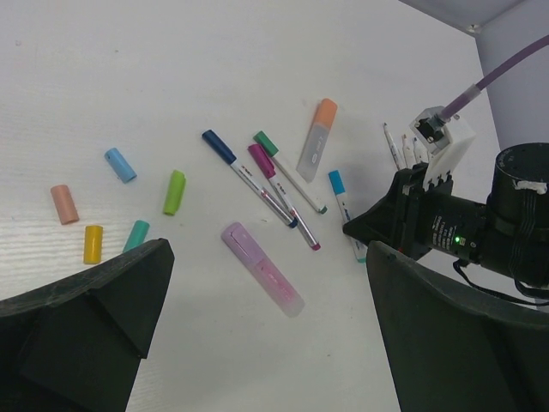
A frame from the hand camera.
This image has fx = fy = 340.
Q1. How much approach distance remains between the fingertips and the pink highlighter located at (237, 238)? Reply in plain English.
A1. The along-axis distance from the fingertips to the pink highlighter located at (237, 238) works out to 10.3 centimeters.

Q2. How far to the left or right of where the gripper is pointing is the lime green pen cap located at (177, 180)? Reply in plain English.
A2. Laterally, the lime green pen cap located at (177, 180) lies away from the gripper tips by 9.2 centimeters to the left.

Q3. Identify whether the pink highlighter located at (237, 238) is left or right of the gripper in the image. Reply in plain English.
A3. Compared with the jaws, the pink highlighter located at (237, 238) is off to the left.

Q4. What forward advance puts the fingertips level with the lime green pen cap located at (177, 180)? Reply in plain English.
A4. Projected onto the approach axis, the distance from the fingertips to the lime green pen cap located at (177, 180) comes to 13.7 centimeters.

